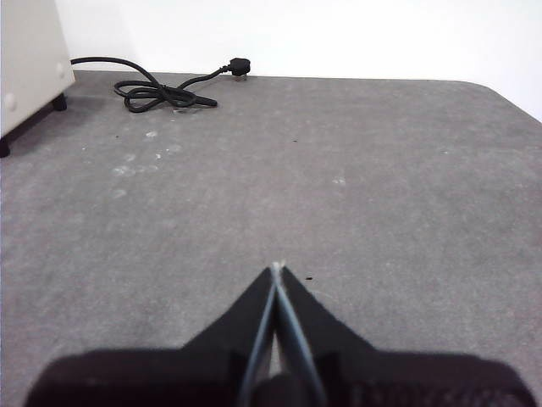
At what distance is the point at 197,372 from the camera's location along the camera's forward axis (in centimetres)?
5.3

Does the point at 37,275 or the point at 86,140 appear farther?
the point at 86,140

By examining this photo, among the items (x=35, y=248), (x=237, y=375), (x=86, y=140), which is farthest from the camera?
(x=86, y=140)

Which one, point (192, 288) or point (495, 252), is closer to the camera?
point (192, 288)

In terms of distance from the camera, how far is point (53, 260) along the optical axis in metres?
0.292

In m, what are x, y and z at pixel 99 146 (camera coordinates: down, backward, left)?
(-0.066, -0.449, 0.209)

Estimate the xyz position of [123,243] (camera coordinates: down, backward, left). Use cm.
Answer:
(3.4, -31.1, 12.5)

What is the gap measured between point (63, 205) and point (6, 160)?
12.5 centimetres

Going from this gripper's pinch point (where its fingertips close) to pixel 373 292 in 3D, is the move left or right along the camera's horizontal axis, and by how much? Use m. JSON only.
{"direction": "right", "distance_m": 0.070}

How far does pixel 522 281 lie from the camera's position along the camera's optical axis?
29.5 cm

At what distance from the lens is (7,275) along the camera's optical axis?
27.7 cm

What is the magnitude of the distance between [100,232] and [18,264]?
0.200 ft

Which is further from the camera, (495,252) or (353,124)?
(353,124)

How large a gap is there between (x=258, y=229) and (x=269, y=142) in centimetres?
17.7

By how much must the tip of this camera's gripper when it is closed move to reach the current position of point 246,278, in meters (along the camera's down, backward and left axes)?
(0.031, -0.151, 0.024)

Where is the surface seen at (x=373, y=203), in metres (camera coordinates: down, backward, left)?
(0.002, -0.373, -0.094)

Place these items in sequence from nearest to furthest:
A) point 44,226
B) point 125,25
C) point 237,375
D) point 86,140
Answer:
point 237,375
point 44,226
point 86,140
point 125,25

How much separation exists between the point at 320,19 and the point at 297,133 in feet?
0.916

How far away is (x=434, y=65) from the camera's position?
2.332 ft

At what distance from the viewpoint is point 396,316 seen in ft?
0.859

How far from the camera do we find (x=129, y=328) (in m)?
0.245

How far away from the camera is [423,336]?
0.250m

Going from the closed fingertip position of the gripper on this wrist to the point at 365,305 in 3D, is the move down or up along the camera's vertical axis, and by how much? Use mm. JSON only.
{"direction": "down", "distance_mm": 47}

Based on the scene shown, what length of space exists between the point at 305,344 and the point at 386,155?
0.409m

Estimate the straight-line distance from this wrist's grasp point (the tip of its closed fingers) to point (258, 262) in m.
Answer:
0.168

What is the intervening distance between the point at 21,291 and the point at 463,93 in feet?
2.256

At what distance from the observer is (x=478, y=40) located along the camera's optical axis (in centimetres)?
68.4
